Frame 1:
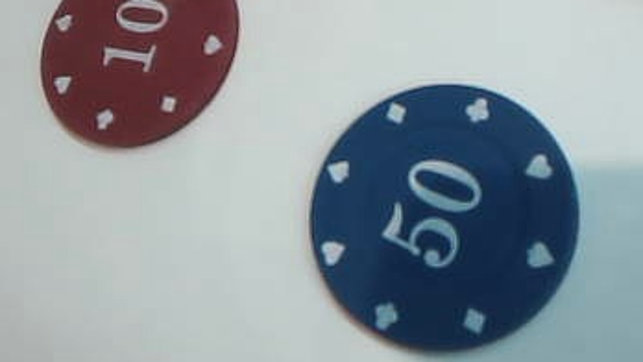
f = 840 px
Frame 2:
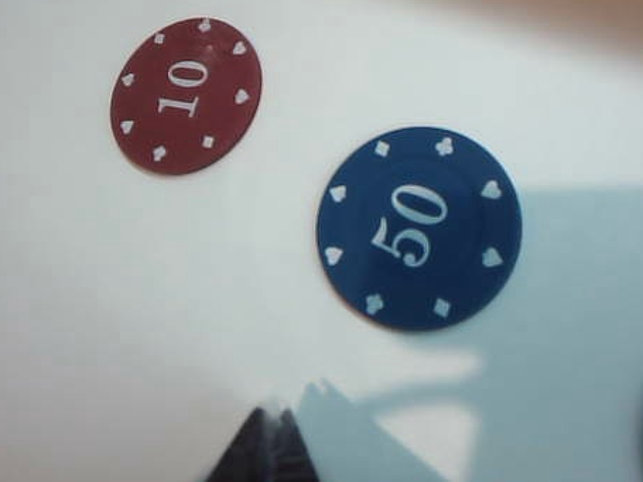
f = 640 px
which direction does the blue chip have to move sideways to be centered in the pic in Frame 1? Left
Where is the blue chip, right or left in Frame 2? Right
